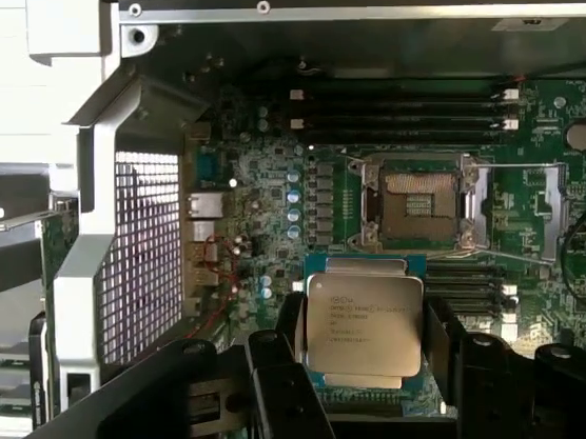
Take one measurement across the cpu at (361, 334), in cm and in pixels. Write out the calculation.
Physical size ≈ 4.2 cm
Endpoints: (360, 383), (364, 258)
Size in the image = √((364 - 360)² + (383 - 258)²) = 125 px
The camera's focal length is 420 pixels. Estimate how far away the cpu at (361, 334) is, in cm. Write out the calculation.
Depth = focal length · physical size / size in the image = 420 · 4.2 / 125 = 14.1 cm
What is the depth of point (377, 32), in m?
0.197
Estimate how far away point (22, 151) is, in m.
0.340
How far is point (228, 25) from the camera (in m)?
0.163
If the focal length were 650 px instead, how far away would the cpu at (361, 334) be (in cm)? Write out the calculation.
Depth = focal length · physical size / size in the image = 650 · 4.2 / 125 = 21.8 cm
